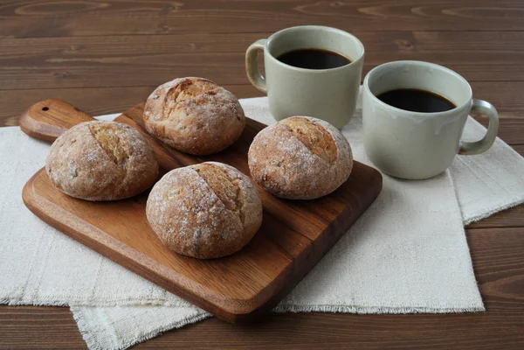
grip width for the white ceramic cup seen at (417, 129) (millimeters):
96
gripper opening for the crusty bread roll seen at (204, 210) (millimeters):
84
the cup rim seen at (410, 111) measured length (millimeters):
91
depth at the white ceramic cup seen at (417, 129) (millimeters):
702
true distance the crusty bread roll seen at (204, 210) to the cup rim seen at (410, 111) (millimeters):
197
